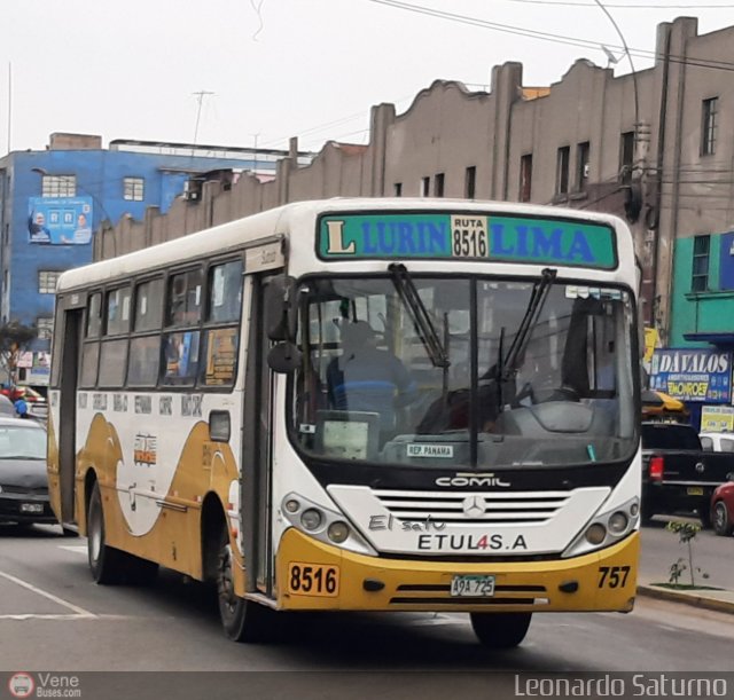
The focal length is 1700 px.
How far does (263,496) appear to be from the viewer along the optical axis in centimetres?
1116

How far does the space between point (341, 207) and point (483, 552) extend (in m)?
2.38

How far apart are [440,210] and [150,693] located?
3.56 metres

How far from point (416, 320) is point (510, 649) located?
9.78 feet

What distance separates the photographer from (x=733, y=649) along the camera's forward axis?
1302 centimetres

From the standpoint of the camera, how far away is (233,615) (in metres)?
12.0

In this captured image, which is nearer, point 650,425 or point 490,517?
point 490,517

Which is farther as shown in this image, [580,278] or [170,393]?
[170,393]

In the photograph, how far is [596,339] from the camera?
11.1 m

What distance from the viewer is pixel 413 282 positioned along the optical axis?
35.3 feet

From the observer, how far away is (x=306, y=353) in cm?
1072

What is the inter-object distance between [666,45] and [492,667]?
3188 cm

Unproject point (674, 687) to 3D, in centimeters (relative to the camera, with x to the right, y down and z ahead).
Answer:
(193, 212, 1063)

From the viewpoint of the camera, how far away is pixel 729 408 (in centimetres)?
4038

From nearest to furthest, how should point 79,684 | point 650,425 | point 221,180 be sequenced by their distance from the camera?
point 79,684 → point 650,425 → point 221,180

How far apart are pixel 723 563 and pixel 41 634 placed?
36.4ft

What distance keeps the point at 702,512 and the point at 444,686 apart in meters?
18.2

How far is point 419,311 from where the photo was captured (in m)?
10.7

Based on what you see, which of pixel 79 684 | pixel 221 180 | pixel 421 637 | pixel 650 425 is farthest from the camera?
pixel 221 180

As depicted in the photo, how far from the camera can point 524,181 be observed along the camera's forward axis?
46969mm

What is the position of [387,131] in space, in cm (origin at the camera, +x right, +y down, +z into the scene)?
(64, -701, 5428)

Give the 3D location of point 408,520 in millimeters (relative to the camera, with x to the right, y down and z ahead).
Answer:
(256, 1046, 10383)

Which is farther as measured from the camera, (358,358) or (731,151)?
(731,151)
